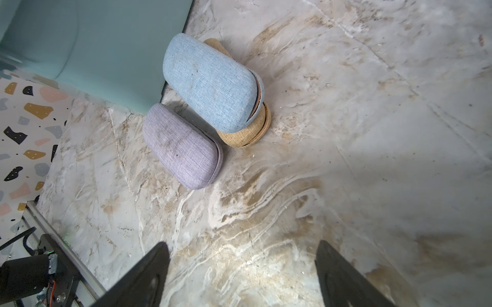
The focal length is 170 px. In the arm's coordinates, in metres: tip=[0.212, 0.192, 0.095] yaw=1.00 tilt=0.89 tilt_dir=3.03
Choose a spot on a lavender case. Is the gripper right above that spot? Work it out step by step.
Lavender case: pixel (181, 146)
Going straight down, the gripper lands at: (284, 234)
Offset right in the image ≈ -0.106 m
Offset up in the image ≈ 0.086 m
Image right, in the arm's axes = (cos(yaw), sin(yaw)) = (cos(1.00), sin(1.00)) = (0.540, 0.841)
Image up, in the arm's axes = (-sin(yaw), cos(yaw)) = (-0.841, 0.540)
Move = offset right × image right + offset up × image up = -0.106 × (0.540, 0.841) + 0.086 × (-0.841, 0.540) = (-0.130, -0.043) m
Goal = tip + move = (0.212, 0.192) + (-0.130, -0.043) = (0.082, 0.149) m
Distance to move = √((-0.130)² + (-0.043)²) = 0.137 m
Lined up (within 0.02 m)? 0.137 ≥ 0.02, so no
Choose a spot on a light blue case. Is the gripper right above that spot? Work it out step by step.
Light blue case: pixel (210, 82)
Going straight down, the gripper lands at: (284, 234)
Offset right in the image ≈ -0.042 m
Offset up in the image ≈ 0.126 m
Image right, in the arm's axes = (cos(yaw), sin(yaw)) = (cos(1.00), sin(1.00)) = (0.540, 0.841)
Image up, in the arm's axes = (-sin(yaw), cos(yaw)) = (-0.841, 0.540)
Move = offset right × image right + offset up × image up = -0.042 × (0.540, 0.841) + 0.126 × (-0.841, 0.540) = (-0.129, 0.033) m
Goal = tip + move = (0.212, 0.192) + (-0.129, 0.033) = (0.083, 0.225) m
Distance to move = √((-0.129)² + 0.033²) = 0.133 m
Lined up (within 0.02 m)? 0.133 ≥ 0.02, so no
